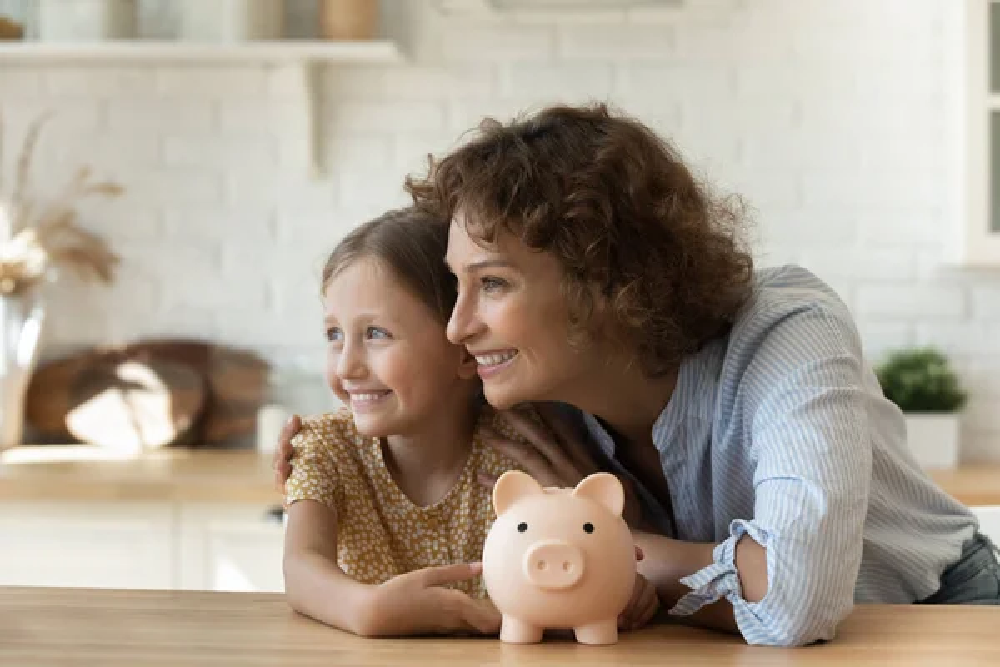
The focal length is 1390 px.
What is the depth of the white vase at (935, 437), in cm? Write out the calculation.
Endpoints: (932, 412), (932, 470)
Real size ≈ 12.8 cm
Apparent size = 470 − 412 = 58 px
Depth = focal length × real size ÷ apparent size = 1390 × 12.8 ÷ 58 = 306.8 cm
